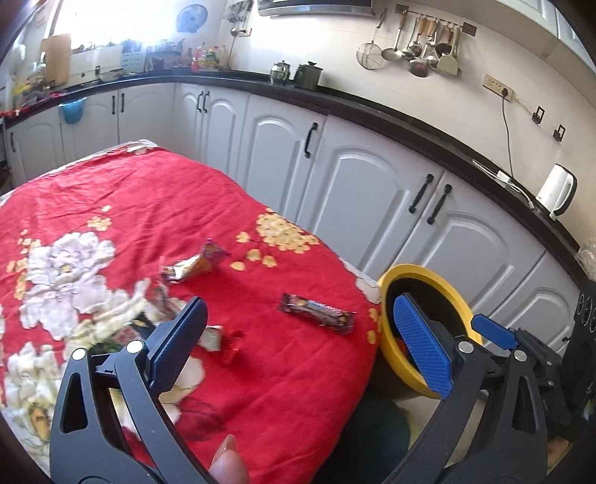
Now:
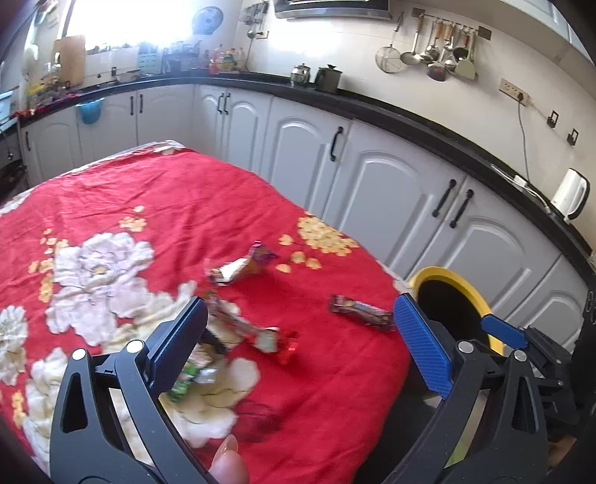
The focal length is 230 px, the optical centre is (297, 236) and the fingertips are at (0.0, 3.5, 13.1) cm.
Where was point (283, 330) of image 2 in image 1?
[227, 328]
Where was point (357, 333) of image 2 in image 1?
[310, 334]
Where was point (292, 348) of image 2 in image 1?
[236, 348]
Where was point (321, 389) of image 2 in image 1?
[267, 392]
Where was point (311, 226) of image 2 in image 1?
[269, 223]
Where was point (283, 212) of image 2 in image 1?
[243, 209]
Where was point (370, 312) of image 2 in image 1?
[324, 312]
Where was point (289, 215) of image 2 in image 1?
[249, 212]
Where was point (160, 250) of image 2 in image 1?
[121, 248]
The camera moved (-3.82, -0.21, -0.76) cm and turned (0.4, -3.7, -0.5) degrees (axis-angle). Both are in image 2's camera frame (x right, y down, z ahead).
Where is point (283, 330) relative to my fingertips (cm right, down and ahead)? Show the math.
Match in image 1: (227, 328)
Lens distortion: too large to triangulate
Depth ≈ 19.7 cm
Right of the camera ≈ -1.3 cm
Down from the camera ≈ 8.5 cm
Offset = (right, down, depth) − fingertips = (-1.3, 8.5, 19.7) − (0.0, 3.5, 13.1) = (-1.3, 5.0, 6.6) cm
Is that point where the fingertips would close? no
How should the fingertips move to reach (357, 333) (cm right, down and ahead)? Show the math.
Match in image 1: (310, 334)
Lens distortion: too large to triangulate
Depth ≈ 22.5 cm
Right of the camera ≈ 6.4 cm
Down from the camera ≈ 10.4 cm
Offset = (right, down, depth) − fingertips = (6.4, 10.4, 22.5) − (0.0, 3.5, 13.1) = (6.4, 6.9, 9.4) cm
Is that point where the fingertips would close? no
